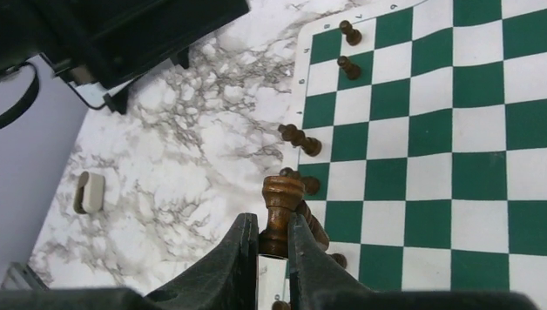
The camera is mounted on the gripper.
Tell me how far into the scene the point at <232, 70> sits, measured from the camera. In centimetres, please. Leave out the unit.
49.6
Does the point at <53, 167> sit beyond the 100 cm mark from the camera?
no
Taking 11 cm as the threshold, is the point at <77, 64> beyond it from the camera?
yes
Tell me which of the point at <10, 2> and the point at <177, 280> sits nearer to the lens.
point at <177, 280>
the point at <300, 256> further from lens than the point at <271, 69>
no
